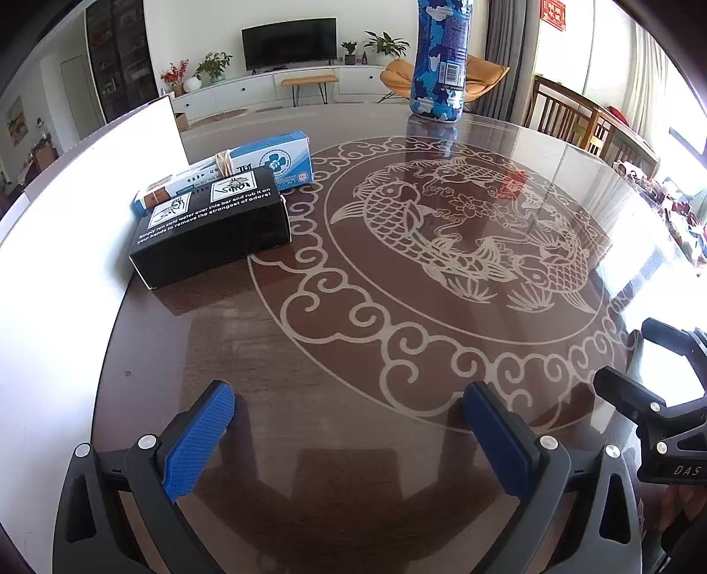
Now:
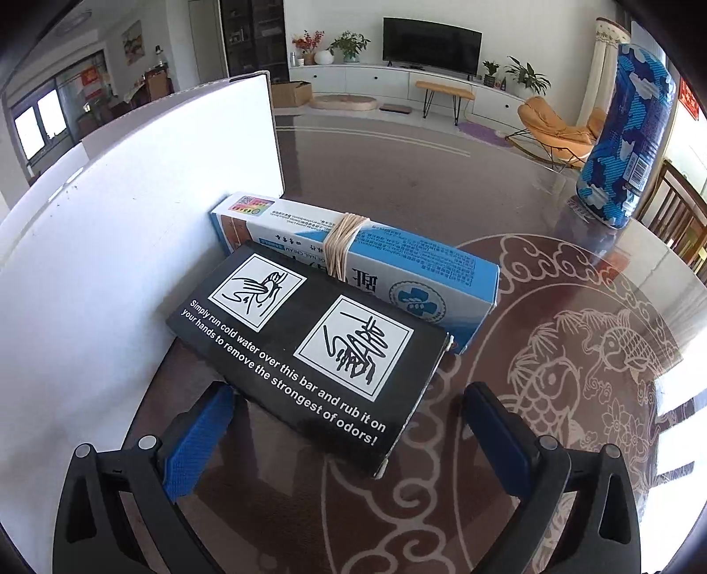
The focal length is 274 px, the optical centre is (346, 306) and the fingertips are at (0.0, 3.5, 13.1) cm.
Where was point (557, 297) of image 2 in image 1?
[389, 160]
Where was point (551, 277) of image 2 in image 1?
[381, 153]
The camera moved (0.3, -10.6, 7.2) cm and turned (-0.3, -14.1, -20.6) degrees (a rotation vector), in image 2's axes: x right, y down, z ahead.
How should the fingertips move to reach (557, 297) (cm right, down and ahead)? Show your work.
Same point in image 1: (389, 160)
Lens distortion: too large to triangulate
Depth by eye ≈ 14.4 cm
Right of the camera ≈ 14.2 cm
Down from the camera ≈ -0.6 cm
Offset = (right, down, depth) - fingertips = (14.2, -0.6, 14.4) - (0.0, 3.5, 13.1) = (14.2, -4.1, 1.3) cm
Would the fingertips close on that exact spot? no
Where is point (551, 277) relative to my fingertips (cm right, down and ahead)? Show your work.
Same point in image 1: (381, 153)
Lens distortion: too large to triangulate
Depth by eye ≈ 15.3 cm
Right of the camera ≈ 14.4 cm
Down from the camera ≈ -2.0 cm
Offset = (right, down, depth) - fingertips = (14.4, -2.0, 15.3) - (0.0, 3.5, 13.1) = (14.4, -5.5, 2.2) cm
Would the fingertips close on that exact spot? no
